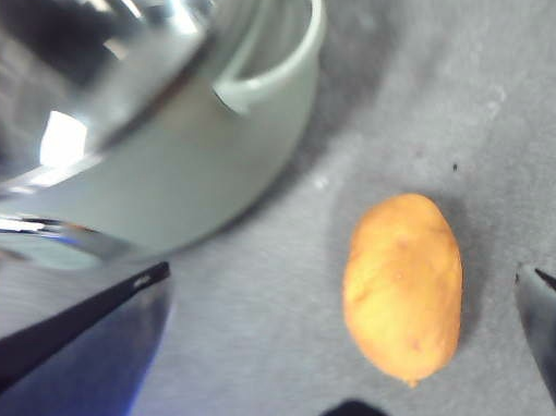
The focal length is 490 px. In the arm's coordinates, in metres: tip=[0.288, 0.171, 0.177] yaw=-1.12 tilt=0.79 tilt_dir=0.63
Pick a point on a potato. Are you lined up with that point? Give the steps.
Potato: at (403, 285)
Spot straight below the gripper: (384, 324)
Offset right in the image ~ 0.011 m
Offset up in the image ~ 0.018 m
Image right, in the arm's axes = (cos(yaw), sin(yaw)) = (cos(-1.12), sin(-1.12)) = (0.436, -0.900)
Image up, in the arm's axes = (-sin(yaw), cos(yaw)) = (0.900, 0.436)
Move = offset right * image right + offset up * image up = 0.011 * (0.436, -0.900) + 0.018 * (0.900, 0.436) = (0.021, -0.002) m
New position = tip + move = (0.288, 0.171) + (0.021, -0.002) = (0.309, 0.169) m
Distance to move = sqrt(0.021**2 + (-0.002)**2) = 0.021 m
Lined up (within 0.02 m)? 0.021 >= 0.02, so no
